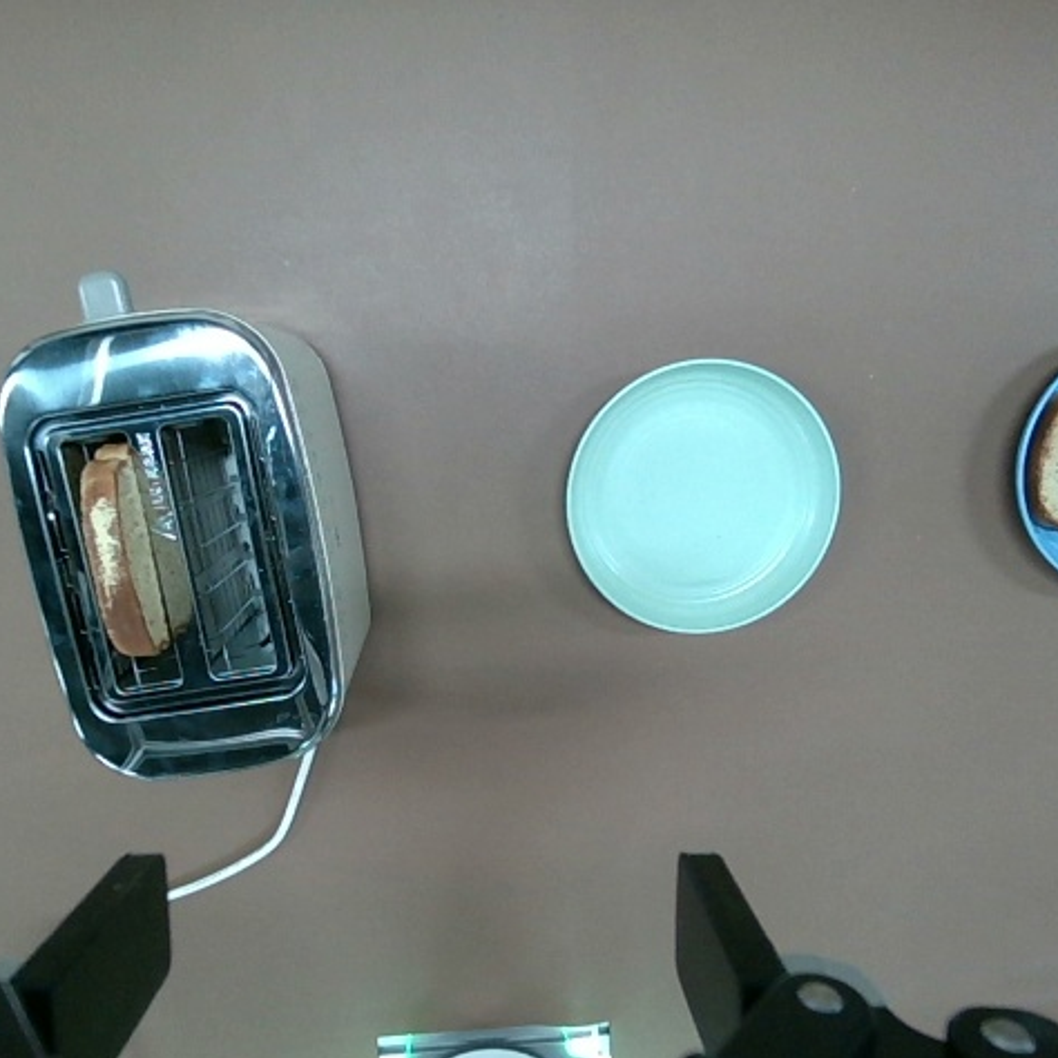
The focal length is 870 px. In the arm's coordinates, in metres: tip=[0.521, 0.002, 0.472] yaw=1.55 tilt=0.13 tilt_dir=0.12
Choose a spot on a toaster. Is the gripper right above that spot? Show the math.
Toaster: at (217, 402)
Spot straight below the gripper: (453, 489)
Gap right in the picture ~ -0.116 m
Gap up in the picture ~ 0.075 m
Picture right, in the arm's axes = (cos(yaw), sin(yaw)) = (cos(1.55), sin(1.55)) = (0.021, 1.000)
Picture up, in the arm's axes = (-sin(yaw), cos(yaw)) = (-1.000, 0.021)
Move = gap right * picture right + gap up * picture up = -0.116 * (0.021, 1.000) + 0.075 * (-1.000, 0.021) = (-0.077, -0.114) m
Goal = tip + move = (0.521, 0.002) + (-0.077, -0.114) = (0.444, -0.112) m
Length of the move = sqrt((-0.077)**2 + (-0.114)**2) = 0.138 m
Lined up (within 0.02 m)? 0.138 >= 0.02, so no
